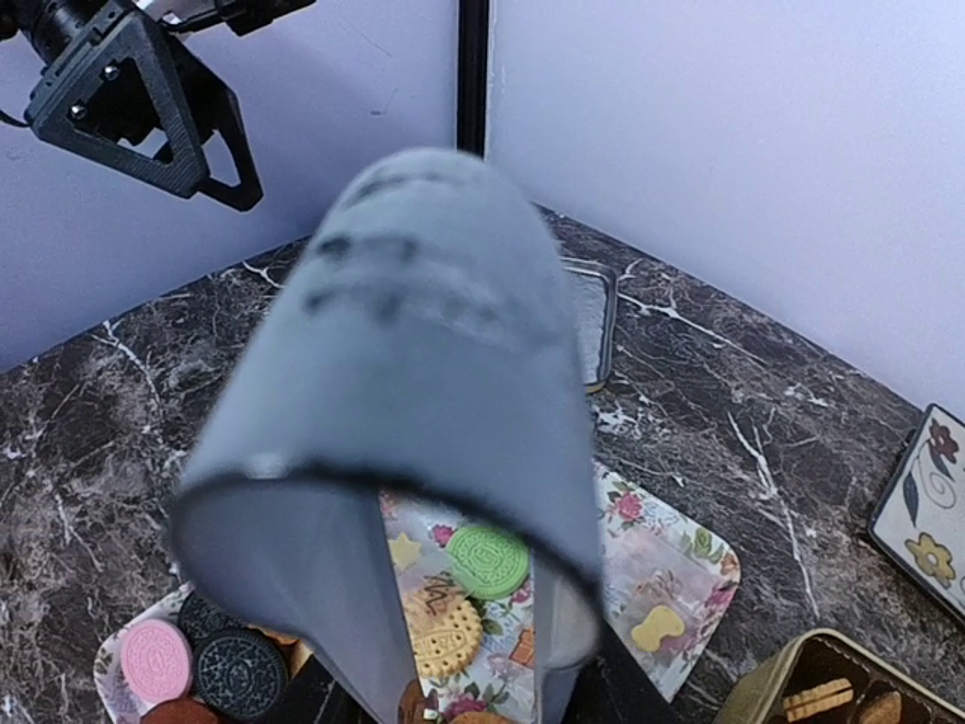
Q1. Scanning this photo from top to bottom, which do you reach first, the tan cookie at (x=833, y=694) or the green cookie at (x=490, y=558)?
A1. the green cookie

Q2. If a vertical line through the gripper splits the frame and I delete the piece lacking the pink cookie at (x=156, y=652), is it the left or right piece that gets deleted?
A2. right

Q3. If things can only be pushed leftward in the camera's view, which of the tan cookie at (x=833, y=694) or the pink cookie at (x=156, y=652) should be pushed to widen the gap between them?
A3. the pink cookie

Q4. If the photo were flipped horizontally, which side would the floral tray at (x=665, y=561) be on, right or left?
A4. left

Q5. Advising a photographer using on-camera flash on two matching objects: which risks being underexposed, the tan cookie at (x=833, y=694) or the green cookie at (x=490, y=558)?
A5. the green cookie

Q6. Looking through the back of a transparency of this image, is the tan cookie at (x=833, y=694) on the left or right of the green cookie at (x=490, y=558)?
A6. left

